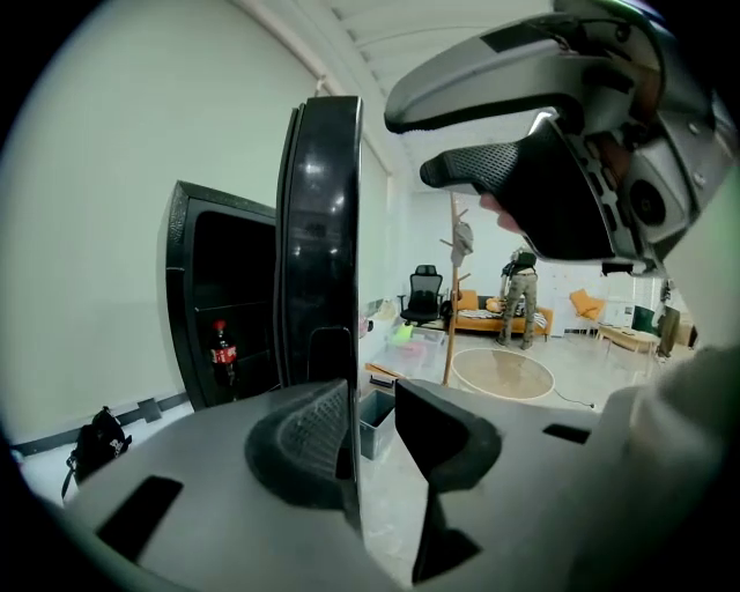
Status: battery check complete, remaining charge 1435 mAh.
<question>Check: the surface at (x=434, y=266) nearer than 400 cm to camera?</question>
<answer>Yes</answer>
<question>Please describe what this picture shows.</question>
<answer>The picture shows a fisheye view, framed by grey and black gripper parts, of an open black cabinet in a bright room with furniture and a person standing in the background.</answer>
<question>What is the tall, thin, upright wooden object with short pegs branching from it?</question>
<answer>It is a coat stand.</answer>
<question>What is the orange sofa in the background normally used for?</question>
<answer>It is normally used for sitting or resting.</answer>
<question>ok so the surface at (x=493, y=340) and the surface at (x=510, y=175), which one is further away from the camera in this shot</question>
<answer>The surface at (x=493, y=340)</answer>
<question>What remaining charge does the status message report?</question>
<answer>1435 mAh</answer>
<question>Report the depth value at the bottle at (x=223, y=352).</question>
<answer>32 cm</answer>
